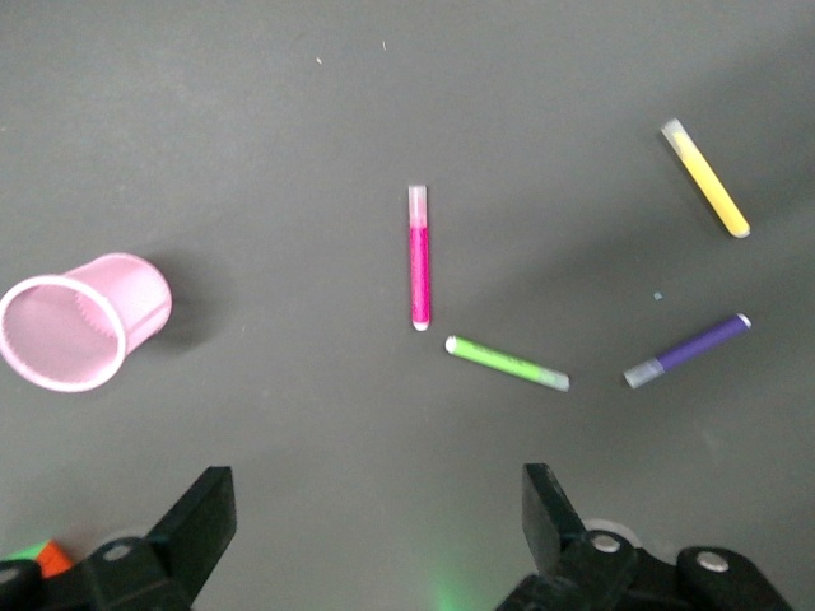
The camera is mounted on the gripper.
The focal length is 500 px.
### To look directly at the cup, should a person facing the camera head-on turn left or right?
Right

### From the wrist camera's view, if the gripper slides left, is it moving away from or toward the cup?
Toward

